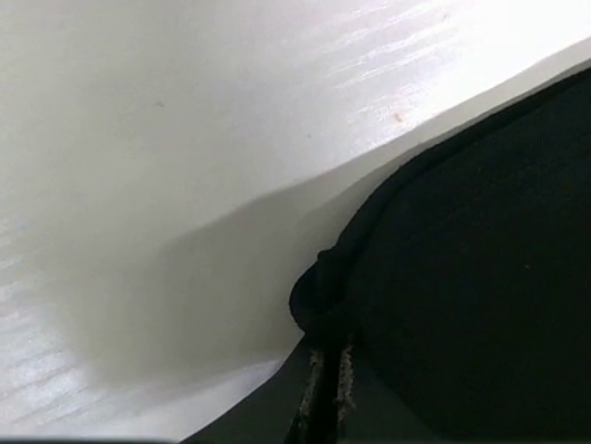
**Please report the distance between the lens and point x=344, y=84. (in inches)**
5.0

**Please report the distance between the lens and point x=146, y=235. (in inches)**
5.0

**Please report the distance between the lens and point x=576, y=215. (in inches)**
6.3

